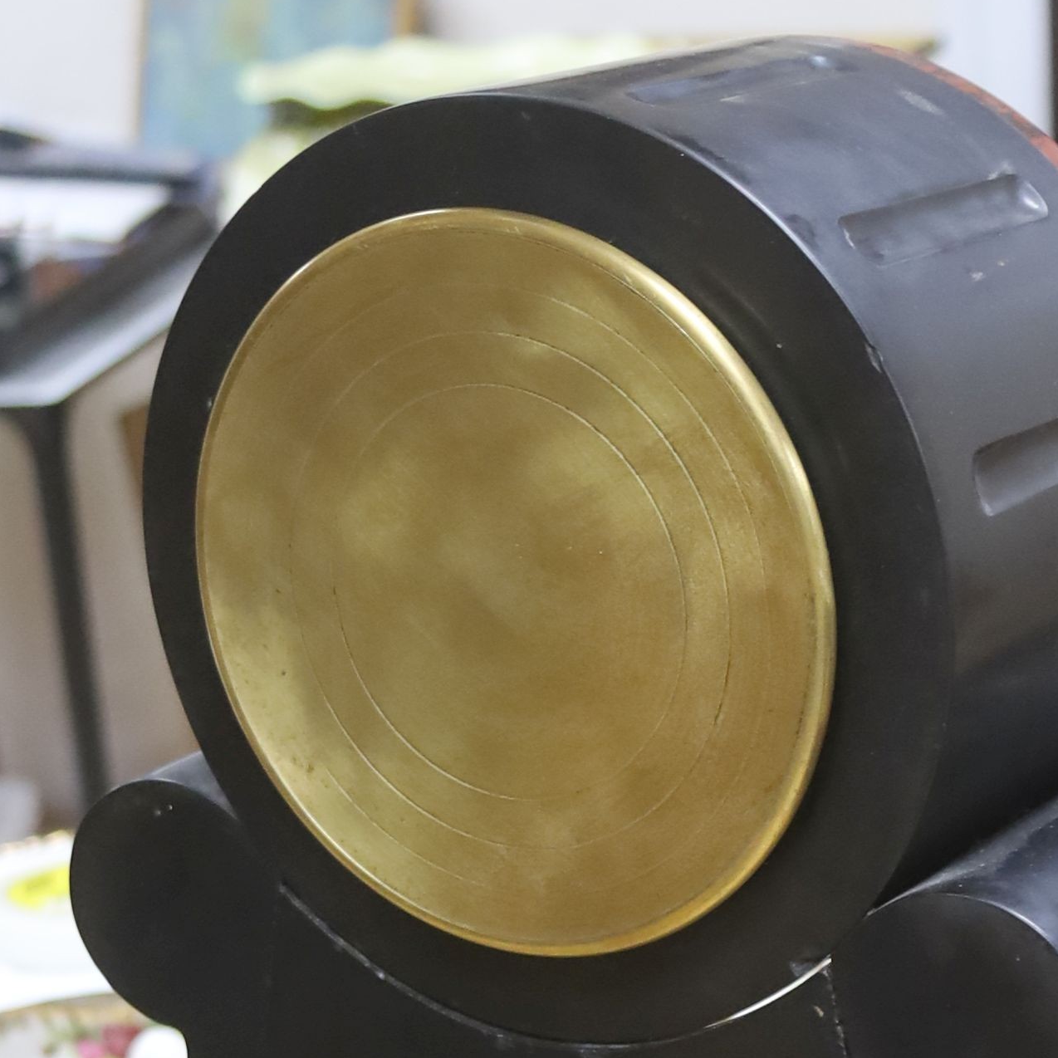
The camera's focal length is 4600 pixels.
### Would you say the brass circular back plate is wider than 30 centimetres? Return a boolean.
False

